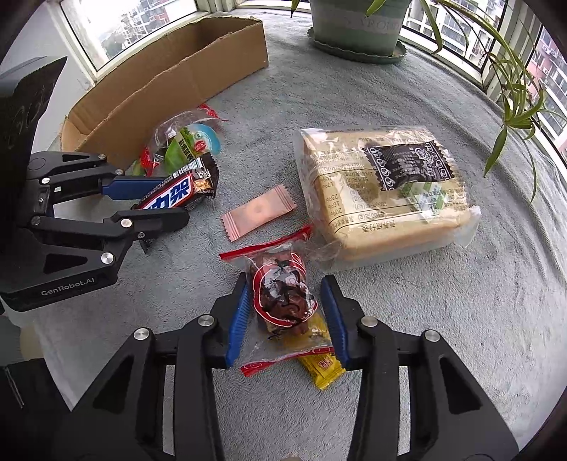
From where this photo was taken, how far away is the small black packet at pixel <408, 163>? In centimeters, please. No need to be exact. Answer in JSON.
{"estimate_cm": 10}
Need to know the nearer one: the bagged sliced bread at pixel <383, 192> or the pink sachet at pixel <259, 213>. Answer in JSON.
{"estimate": "bagged sliced bread"}
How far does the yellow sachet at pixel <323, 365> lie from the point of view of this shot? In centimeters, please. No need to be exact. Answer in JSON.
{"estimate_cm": 10}
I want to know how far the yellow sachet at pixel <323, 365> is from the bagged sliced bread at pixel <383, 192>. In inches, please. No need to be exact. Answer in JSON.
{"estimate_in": 4}
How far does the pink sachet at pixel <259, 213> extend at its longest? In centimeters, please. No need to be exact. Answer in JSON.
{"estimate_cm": 5}
